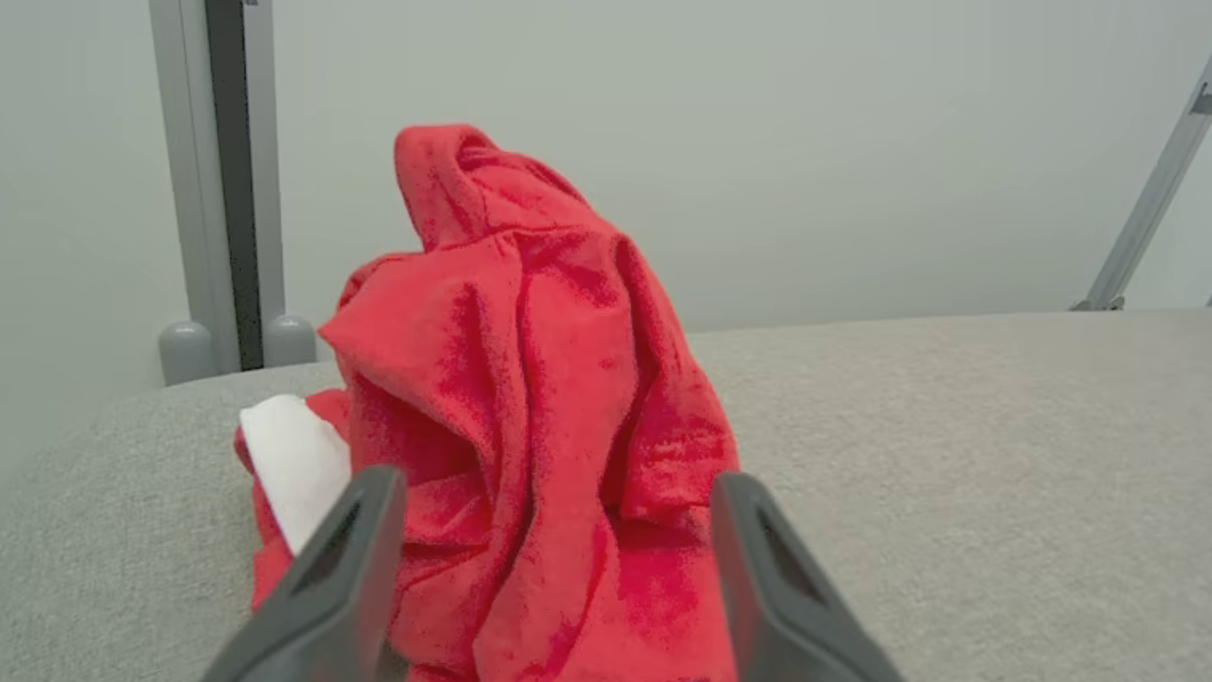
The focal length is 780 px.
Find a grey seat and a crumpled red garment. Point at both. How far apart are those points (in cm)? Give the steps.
Grey seat: pixel (1145, 604), depth ≈ 25.6 cm
Crumpled red garment: pixel (522, 363), depth ≈ 16.2 cm
Gap in the image plane ≈ 21.6 cm
Depth gap = 25.6 - 16.2 = 9.4 cm
Total distance = √(gap in the image plane² + depth gap²) = √(21.6² + 9.4²) = 23.6 cm
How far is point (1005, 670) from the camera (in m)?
0.225
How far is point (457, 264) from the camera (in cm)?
17.2
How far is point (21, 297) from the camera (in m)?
0.546
